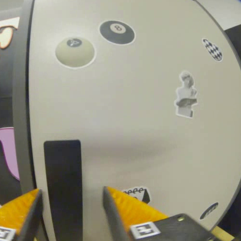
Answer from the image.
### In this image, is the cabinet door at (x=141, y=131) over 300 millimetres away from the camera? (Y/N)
N.

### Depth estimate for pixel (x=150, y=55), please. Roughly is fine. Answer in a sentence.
Pixel (x=150, y=55) sits 160 millimetres from the camera.

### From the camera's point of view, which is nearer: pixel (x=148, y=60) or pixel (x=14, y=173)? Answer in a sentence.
Between pixel (x=148, y=60) and pixel (x=14, y=173), the one closer to the camera is pixel (x=148, y=60).

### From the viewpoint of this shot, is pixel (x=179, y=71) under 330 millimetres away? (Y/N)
Y.

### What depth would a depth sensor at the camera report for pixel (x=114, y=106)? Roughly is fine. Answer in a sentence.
The camera's distance to pixel (x=114, y=106) comes out to 145 millimetres.

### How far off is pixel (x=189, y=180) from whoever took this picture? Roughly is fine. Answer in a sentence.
Seen from the camera, pixel (x=189, y=180) lies at a depth of 174 millimetres.

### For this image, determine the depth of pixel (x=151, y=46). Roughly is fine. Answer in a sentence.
Pixel (x=151, y=46) has a depth from the camera of 161 millimetres.

